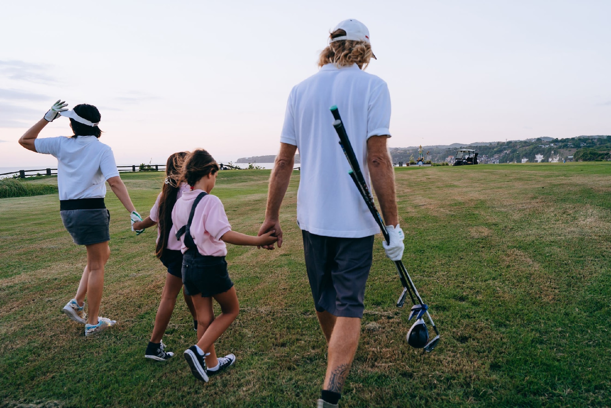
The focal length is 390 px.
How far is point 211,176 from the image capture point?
3236mm

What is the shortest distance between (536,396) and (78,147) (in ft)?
14.2

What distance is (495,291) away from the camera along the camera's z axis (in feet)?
14.5

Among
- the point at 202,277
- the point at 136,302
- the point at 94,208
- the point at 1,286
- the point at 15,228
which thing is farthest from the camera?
the point at 15,228

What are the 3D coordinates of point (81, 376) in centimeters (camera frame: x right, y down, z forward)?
(-183, 140, 318)

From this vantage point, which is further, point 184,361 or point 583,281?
point 583,281

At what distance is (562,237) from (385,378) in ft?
16.5

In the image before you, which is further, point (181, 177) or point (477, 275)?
point (477, 275)

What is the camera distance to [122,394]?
2900 millimetres

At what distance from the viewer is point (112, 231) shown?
10023 mm

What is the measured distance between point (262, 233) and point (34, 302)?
3.93 meters

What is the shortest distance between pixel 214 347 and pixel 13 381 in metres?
1.59

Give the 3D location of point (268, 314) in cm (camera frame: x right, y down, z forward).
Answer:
(-40, 120, 424)

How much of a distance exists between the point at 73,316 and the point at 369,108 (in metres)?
3.72

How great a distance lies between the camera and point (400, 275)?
2816mm

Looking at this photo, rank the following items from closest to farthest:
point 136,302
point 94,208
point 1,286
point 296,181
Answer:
point 94,208
point 136,302
point 1,286
point 296,181

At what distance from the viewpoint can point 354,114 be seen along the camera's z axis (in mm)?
2408

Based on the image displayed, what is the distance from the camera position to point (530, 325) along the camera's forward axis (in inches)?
140

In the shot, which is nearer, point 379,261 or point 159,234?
point 159,234

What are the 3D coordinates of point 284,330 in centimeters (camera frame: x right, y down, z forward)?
(-20, 124, 382)

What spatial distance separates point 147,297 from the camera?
504cm

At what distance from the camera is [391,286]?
4820mm

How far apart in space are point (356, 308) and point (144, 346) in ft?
7.82
